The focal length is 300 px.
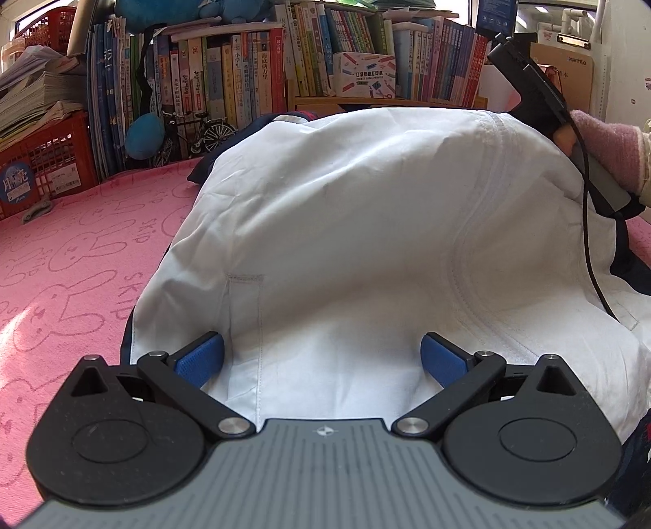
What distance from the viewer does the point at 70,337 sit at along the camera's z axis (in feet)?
0.492

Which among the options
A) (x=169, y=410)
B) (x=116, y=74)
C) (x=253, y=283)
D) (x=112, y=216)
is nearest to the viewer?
(x=169, y=410)

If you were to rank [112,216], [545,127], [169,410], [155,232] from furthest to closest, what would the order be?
[112,216], [155,232], [545,127], [169,410]

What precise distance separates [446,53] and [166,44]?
23.85 inches

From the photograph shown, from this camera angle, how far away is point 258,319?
5.18 inches

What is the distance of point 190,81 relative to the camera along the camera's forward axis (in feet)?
1.424

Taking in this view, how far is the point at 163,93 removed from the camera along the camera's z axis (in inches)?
16.53

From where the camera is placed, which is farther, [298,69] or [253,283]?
[298,69]

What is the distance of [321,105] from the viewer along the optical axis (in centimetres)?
51.3

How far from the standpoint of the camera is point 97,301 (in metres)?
0.181

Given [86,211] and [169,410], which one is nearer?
[169,410]

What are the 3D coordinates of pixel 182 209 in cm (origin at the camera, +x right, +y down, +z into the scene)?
(-15.5, -5.9, 30.4)

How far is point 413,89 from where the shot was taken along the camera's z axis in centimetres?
56.8

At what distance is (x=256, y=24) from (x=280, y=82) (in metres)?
0.126

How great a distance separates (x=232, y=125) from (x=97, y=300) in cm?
43.9

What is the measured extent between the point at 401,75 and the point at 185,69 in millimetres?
445

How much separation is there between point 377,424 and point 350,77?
598 mm

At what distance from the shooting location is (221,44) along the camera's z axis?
425 millimetres

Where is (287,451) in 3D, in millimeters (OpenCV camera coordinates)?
(-7, 38, 52)

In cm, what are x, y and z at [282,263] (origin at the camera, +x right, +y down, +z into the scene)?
(-1.8, 0.0, 13.1)

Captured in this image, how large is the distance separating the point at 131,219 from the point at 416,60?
2.029 ft

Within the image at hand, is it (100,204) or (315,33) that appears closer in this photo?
(100,204)

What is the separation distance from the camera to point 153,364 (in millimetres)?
81
